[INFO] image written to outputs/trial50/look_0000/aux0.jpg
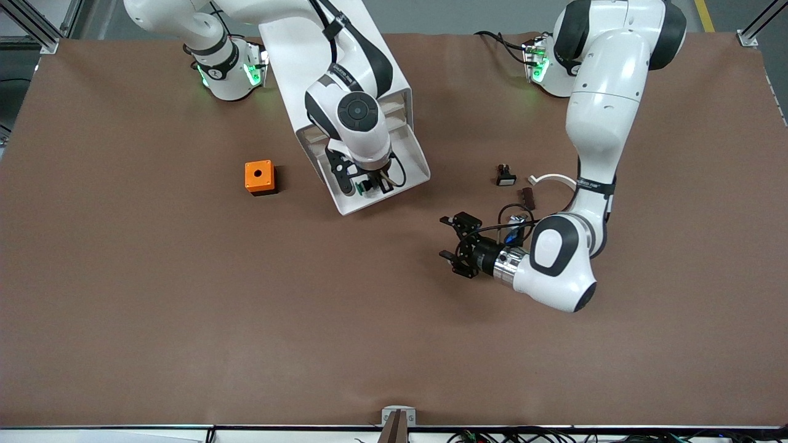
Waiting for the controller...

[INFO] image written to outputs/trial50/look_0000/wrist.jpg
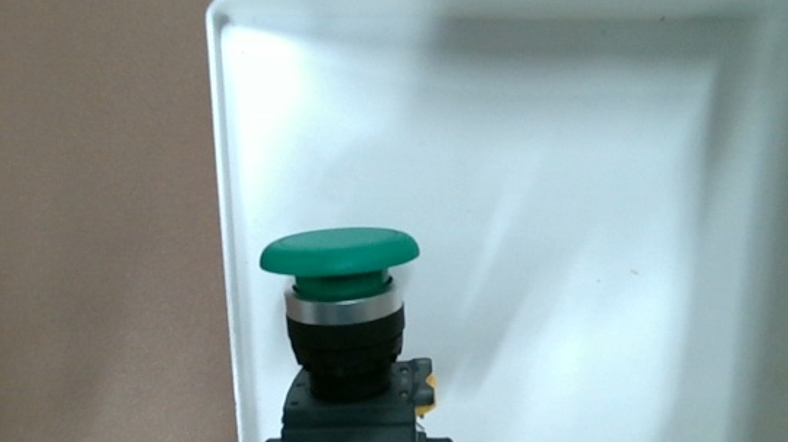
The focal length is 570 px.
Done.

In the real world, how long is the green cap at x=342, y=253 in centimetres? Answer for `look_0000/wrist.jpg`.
3.5 cm.
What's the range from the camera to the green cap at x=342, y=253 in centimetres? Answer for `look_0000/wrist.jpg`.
Around 13.2 cm.
